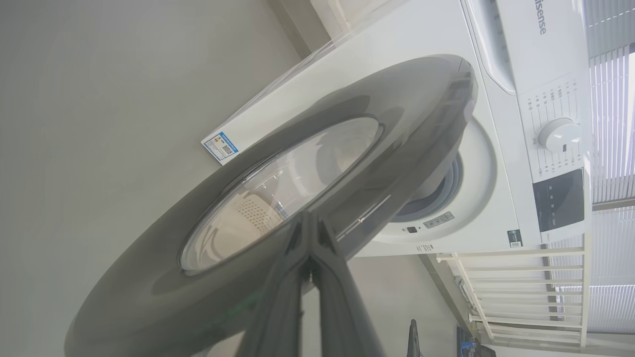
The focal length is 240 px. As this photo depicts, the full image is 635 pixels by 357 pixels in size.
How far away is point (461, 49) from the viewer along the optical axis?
344mm

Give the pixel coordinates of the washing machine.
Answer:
(526, 44)
